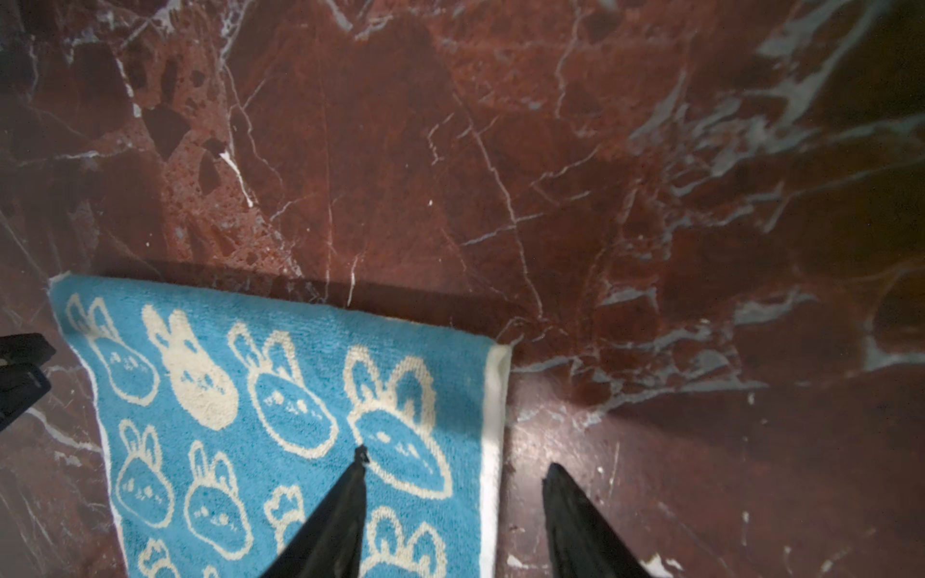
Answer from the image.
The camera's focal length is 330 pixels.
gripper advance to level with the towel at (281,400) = 2 inches.
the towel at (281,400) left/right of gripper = Left.
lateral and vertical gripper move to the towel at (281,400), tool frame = Left 3 inches; down 1 inch.
